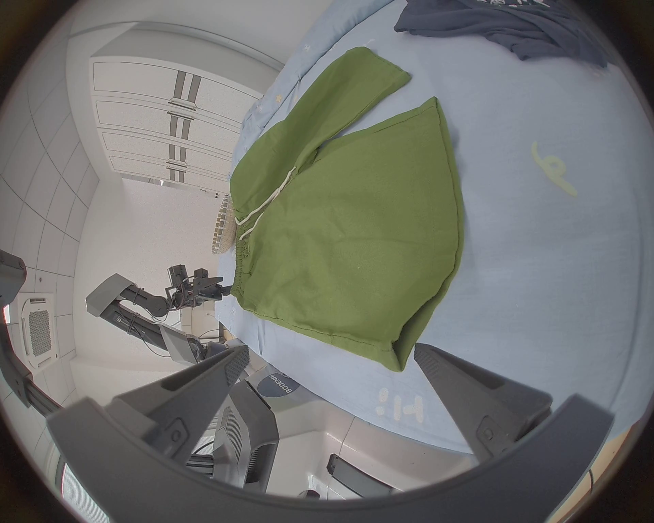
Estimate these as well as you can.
Along the camera's viewing axis, the surface at column 326, row 199 is 245 mm out.
Out of the surface at column 302, row 330 and the surface at column 484, row 247, the one further from the camera is the surface at column 302, row 330.
Between the surface at column 195, row 137 and the surface at column 212, row 178, the object deeper in the scene is the surface at column 212, row 178.
When the surface at column 430, row 159 and the surface at column 427, row 349 are compared by distance to the camera, the closer is the surface at column 427, row 349.
A straight line from the surface at column 212, row 178 to the surface at column 430, row 159 would be 2363 mm long.
A straight line from the surface at column 484, row 247 to the surface at column 195, row 137 would be 1986 mm long.
Going straight from the surface at column 326, row 199 to the surface at column 302, row 330 covers 194 mm.
